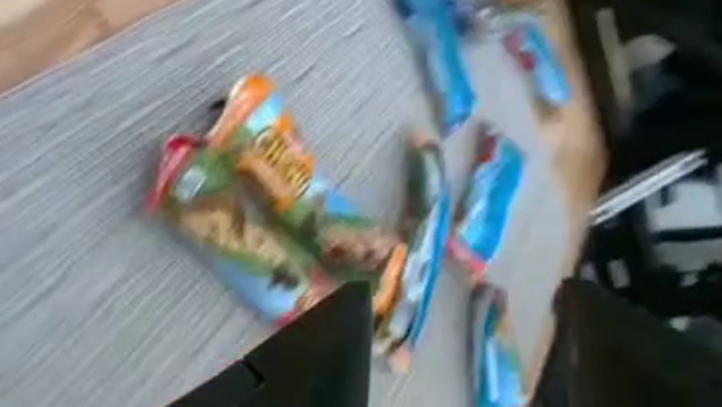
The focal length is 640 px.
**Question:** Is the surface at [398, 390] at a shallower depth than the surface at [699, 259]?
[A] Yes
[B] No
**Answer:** [A] Yes

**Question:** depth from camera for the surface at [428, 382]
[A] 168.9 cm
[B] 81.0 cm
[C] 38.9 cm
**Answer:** [C] 38.9 cm

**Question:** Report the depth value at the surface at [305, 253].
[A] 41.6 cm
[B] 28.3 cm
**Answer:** [B] 28.3 cm

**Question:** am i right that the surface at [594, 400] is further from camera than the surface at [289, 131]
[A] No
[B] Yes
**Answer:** [A] No

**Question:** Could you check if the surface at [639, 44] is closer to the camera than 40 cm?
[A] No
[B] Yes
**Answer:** [A] No

